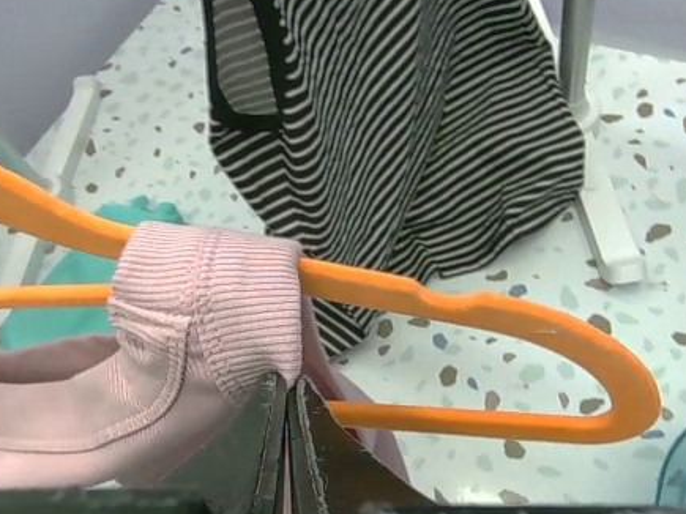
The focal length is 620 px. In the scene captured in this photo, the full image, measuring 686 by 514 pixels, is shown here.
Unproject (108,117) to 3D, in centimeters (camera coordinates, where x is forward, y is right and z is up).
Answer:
(79.0, -30.1, 17.9)

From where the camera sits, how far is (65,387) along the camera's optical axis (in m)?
0.21

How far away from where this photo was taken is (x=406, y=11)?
1.414 feet

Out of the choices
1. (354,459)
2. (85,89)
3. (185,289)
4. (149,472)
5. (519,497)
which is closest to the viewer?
(354,459)

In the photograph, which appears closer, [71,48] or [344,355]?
[344,355]

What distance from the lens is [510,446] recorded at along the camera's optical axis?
1.593 feet

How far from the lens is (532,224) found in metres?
0.55

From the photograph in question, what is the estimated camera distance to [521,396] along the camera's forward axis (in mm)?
505

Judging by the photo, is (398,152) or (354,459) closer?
(354,459)

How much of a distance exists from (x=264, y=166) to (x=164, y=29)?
540 mm

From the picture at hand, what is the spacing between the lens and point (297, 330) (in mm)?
147

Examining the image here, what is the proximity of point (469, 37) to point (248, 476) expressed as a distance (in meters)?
0.53

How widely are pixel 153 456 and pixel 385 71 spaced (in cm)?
33.3

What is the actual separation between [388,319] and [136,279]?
426 mm

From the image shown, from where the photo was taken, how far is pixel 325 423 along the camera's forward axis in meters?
0.11

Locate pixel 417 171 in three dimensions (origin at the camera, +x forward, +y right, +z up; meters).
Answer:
(0.550, 0.063, 0.073)

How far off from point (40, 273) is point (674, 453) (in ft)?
2.05

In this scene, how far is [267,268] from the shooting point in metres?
0.15

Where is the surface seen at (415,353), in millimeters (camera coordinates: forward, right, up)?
(541, 62, -85)

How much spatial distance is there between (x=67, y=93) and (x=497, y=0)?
0.59 metres

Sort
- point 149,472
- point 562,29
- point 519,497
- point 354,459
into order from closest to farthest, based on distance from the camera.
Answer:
point 354,459
point 149,472
point 519,497
point 562,29

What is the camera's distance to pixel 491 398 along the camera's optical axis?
0.51m

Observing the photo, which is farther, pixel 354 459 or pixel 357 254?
pixel 357 254
